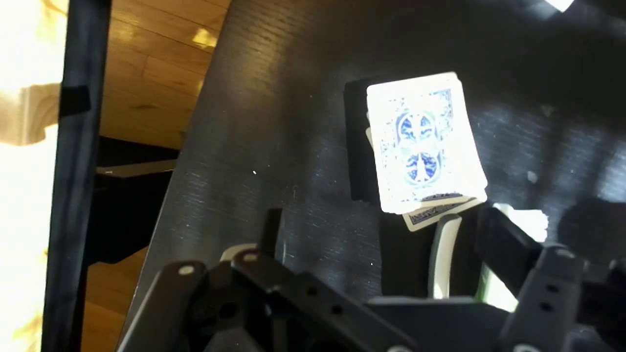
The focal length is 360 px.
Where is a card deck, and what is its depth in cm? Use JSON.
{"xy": [425, 146], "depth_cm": 27.1}
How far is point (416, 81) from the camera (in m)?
0.268
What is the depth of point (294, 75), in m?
0.276
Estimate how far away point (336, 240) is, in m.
0.289
